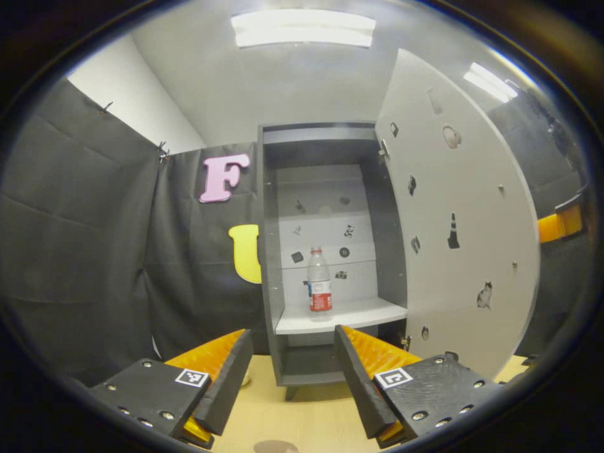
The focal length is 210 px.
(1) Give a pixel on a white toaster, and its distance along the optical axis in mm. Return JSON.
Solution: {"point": null, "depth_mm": null}
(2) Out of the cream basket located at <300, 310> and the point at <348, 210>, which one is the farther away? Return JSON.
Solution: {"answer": null}
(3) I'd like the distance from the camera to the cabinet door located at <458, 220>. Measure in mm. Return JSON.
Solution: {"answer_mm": 260}
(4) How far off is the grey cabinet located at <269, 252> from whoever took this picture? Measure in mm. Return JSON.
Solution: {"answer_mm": 517}
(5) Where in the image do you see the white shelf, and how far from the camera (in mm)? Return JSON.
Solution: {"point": [345, 314], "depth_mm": 558}
